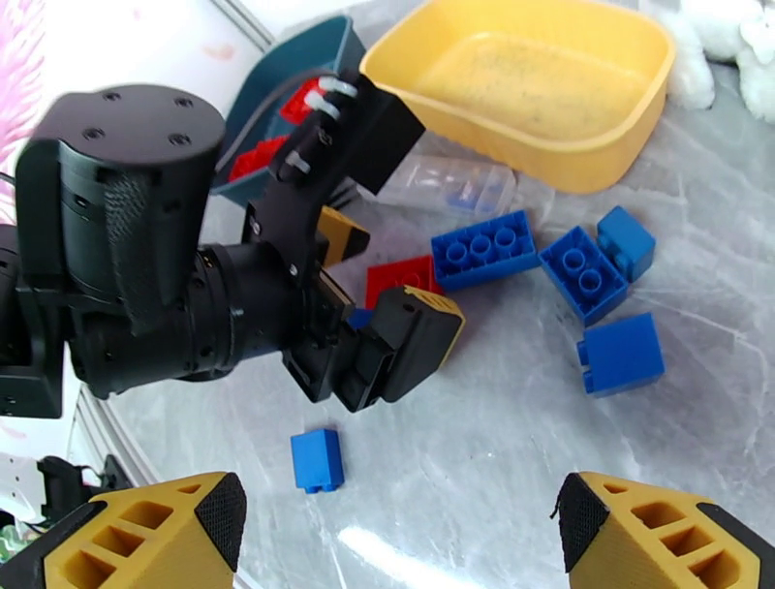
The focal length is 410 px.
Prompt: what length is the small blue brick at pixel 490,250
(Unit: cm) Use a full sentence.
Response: The longest visible dimension of the small blue brick at pixel 490,250 is 6.4 cm.

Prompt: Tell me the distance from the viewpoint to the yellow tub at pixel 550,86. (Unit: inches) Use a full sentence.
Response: In camera coordinates, the yellow tub at pixel 550,86 has a depth of 11.2 in.

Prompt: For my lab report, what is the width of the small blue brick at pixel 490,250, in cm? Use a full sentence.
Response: The physical width of the small blue brick at pixel 490,250 comes out to 3.6 cm.

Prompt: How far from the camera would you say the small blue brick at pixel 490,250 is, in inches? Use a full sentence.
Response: The camera is separated from the small blue brick at pixel 490,250 by 9.6 in.

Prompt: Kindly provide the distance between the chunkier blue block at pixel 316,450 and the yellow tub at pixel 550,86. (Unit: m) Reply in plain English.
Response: Straight-line distance, the chunkier blue block at pixel 316,450 to the yellow tub at pixel 550,86: 0.330 m.

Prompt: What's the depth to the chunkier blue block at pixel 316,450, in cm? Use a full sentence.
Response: The camera is separated from the chunkier blue block at pixel 316,450 by 25.5 cm.

